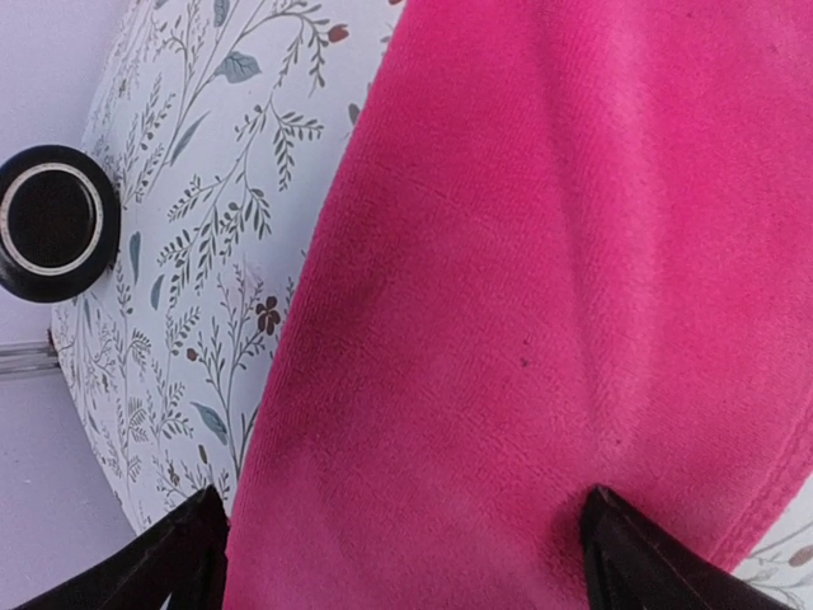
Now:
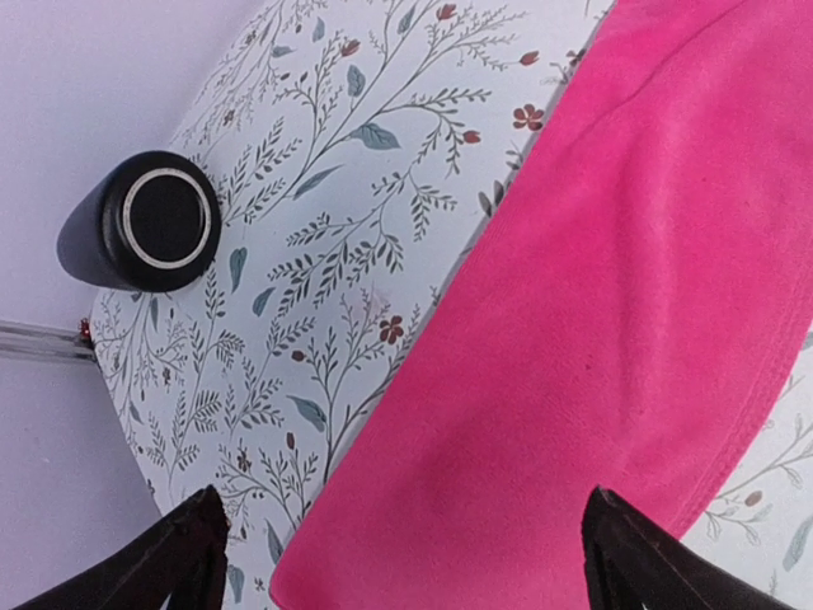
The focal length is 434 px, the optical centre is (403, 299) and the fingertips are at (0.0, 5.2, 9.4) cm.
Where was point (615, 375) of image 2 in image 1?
[571, 376]
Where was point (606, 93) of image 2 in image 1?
out of view
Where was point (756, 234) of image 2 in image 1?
[799, 101]
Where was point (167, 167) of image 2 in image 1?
[42, 162]
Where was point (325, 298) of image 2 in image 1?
[204, 280]
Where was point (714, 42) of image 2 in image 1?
out of view
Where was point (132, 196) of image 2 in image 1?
[8, 204]
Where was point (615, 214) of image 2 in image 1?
[543, 90]
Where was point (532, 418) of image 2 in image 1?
[445, 444]
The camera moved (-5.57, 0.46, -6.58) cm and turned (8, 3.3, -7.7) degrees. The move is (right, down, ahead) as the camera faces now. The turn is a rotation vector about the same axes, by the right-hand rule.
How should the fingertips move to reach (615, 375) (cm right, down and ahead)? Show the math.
Same point in image 1: (571, 376)
Lens distortion: too large to triangulate
Depth by eye ≈ 15.8 cm
Right of the camera ≈ 8.5 cm
Down from the camera ≈ 3.0 cm
From the fingertips = (right, down, depth) − fingertips = (8.5, 3.0, 15.8) − (0.0, 5.2, 9.4) = (8.5, -2.2, 6.4) cm
Between the fingers? no
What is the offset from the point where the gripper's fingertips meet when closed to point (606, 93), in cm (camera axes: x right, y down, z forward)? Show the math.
Same point in image 1: out of view, so can't triangulate
Depth by eye ≈ 17.0 cm
Right of the camera ≈ 9.4 cm
Down from the camera ≈ -9.5 cm
From the fingertips = (right, down, depth) − fingertips = (9.4, -9.5, 17.0) − (0.0, 5.2, 9.4) = (9.4, -14.7, 7.6) cm
Between the fingers? no
